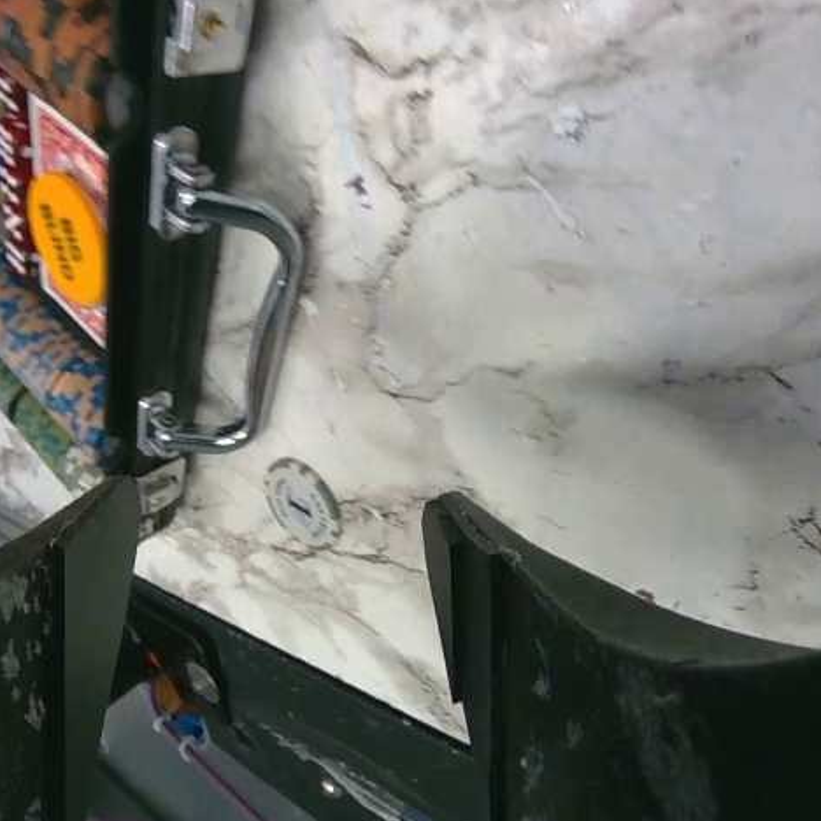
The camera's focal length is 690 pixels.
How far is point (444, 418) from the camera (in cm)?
20.3
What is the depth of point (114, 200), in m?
0.202
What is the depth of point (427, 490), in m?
0.222
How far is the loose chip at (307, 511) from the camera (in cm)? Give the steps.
Real span ≈ 3.8 cm
Opposite edges: (274, 464), (331, 544)
Span in pixels = √((331 - 274)² + (544 - 464)²) = 98 px
Distance from the camera = focal length · real span / span in pixels = 690 · 3.8 / 98 = 26.8 cm
